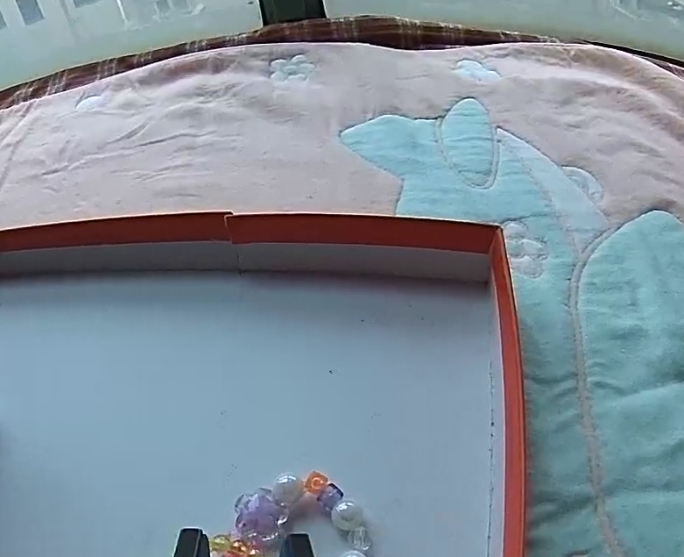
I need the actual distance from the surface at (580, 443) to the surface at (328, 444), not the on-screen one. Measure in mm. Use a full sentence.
The surface at (580, 443) and the surface at (328, 444) sit about 92mm from each other.
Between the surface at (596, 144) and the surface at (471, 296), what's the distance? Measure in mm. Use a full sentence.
The segment joining the surface at (596, 144) and the surface at (471, 296) has a length of 187mm.
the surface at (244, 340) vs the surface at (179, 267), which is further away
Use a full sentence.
Of the surface at (244, 340) and the surface at (179, 267), the one farther from the camera is the surface at (179, 267).
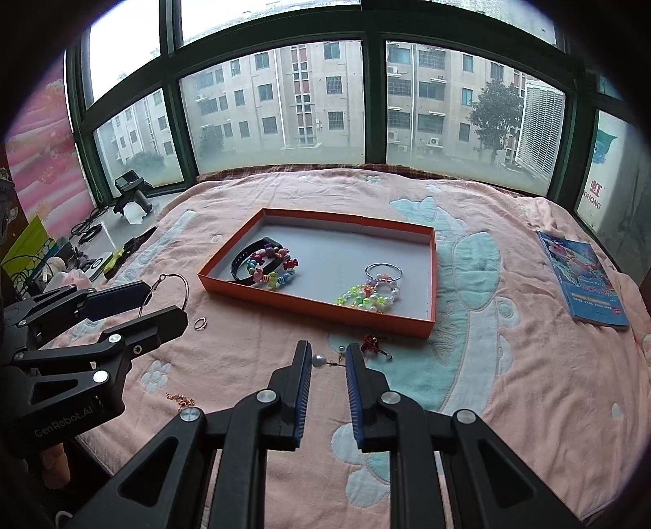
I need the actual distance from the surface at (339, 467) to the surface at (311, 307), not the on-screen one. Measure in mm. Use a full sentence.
The surface at (339, 467) and the surface at (311, 307) sit about 165mm from each other.
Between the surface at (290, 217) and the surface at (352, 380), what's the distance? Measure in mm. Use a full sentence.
The segment joining the surface at (290, 217) and the surface at (352, 380) has a length of 378mm.
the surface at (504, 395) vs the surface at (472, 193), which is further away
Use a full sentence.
Of the surface at (504, 395) and the surface at (472, 193), the one farther from the camera is the surface at (472, 193).
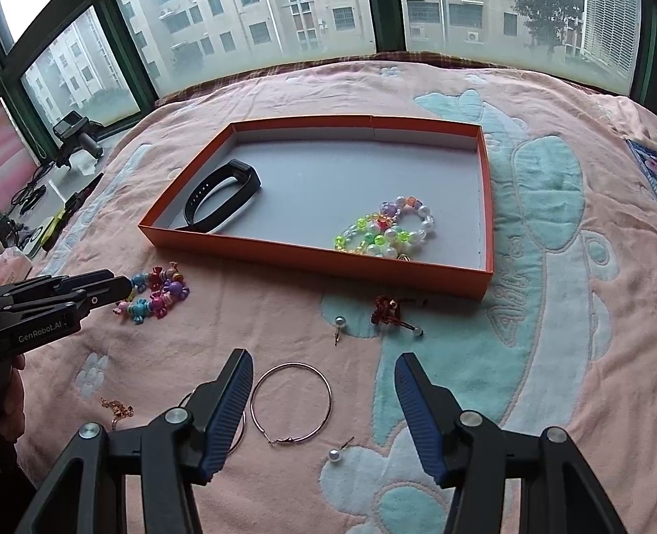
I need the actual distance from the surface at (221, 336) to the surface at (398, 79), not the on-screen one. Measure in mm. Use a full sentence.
The surface at (221, 336) and the surface at (398, 79) sit about 463mm from each other.
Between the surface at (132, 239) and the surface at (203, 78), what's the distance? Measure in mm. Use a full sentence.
The segment joining the surface at (132, 239) and the surface at (203, 78) has a length of 527mm.
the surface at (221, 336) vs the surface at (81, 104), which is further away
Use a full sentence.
Of the surface at (221, 336) and the surface at (81, 104), the one farther from the camera is the surface at (81, 104).
